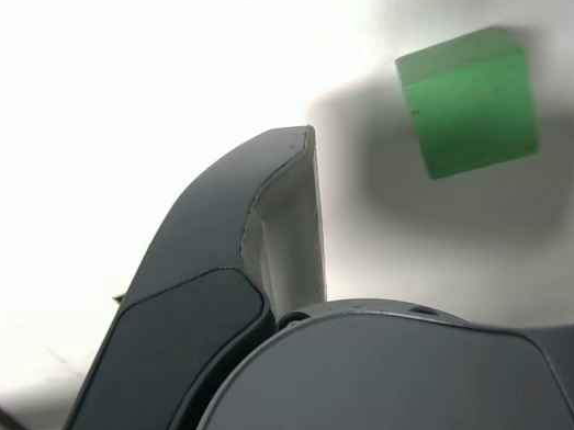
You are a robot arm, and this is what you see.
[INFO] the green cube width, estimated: 4.0 cm
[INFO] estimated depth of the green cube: 14.6 cm
